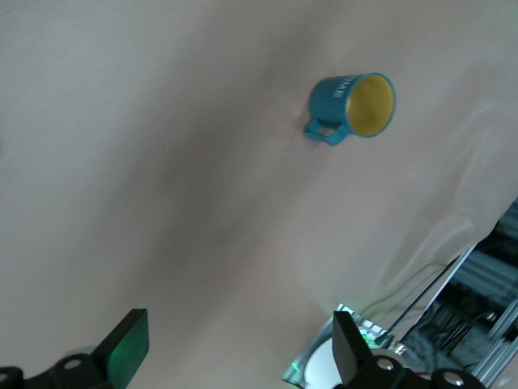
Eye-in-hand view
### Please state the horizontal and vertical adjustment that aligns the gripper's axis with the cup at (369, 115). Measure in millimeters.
Right: 157 millimeters, up: 151 millimeters.

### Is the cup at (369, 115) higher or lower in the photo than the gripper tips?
Higher.

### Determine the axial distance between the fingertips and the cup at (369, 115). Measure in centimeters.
~28 centimeters.

